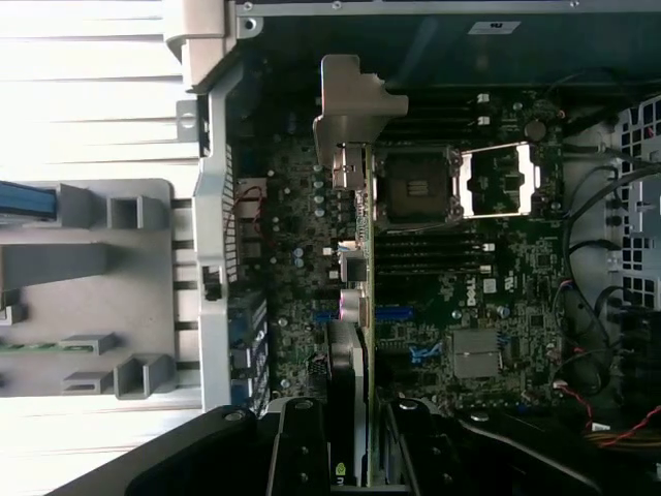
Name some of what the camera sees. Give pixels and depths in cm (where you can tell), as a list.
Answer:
- gpu (365, 311)
- open processor socket (417, 191): 37.9 cm
- grey holder (92, 206): 38.7 cm
- motherboard (496, 289): 38.7 cm

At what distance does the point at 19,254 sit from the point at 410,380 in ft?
1.08

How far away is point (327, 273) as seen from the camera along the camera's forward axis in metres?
0.38

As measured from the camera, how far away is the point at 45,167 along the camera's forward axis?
39.0 centimetres

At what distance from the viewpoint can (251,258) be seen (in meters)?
0.37

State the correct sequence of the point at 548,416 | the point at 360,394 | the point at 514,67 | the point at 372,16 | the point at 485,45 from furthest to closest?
the point at 548,416, the point at 514,67, the point at 485,45, the point at 372,16, the point at 360,394

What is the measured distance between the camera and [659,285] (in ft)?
1.17

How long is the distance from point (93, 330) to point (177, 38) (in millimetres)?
291

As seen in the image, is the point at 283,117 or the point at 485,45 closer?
the point at 485,45

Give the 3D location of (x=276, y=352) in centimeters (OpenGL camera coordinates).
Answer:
(-5.0, -9.4, -38.3)

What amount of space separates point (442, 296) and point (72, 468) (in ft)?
1.32

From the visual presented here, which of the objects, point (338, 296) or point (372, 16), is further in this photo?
point (338, 296)

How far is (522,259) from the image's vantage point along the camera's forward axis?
38.7cm

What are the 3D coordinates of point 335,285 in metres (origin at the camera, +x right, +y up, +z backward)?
(0.005, -0.031, -0.380)

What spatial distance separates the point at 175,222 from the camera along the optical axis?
1.294 feet

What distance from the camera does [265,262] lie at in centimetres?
37.4

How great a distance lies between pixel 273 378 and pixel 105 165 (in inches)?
10.28

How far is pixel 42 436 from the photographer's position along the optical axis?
1.304ft
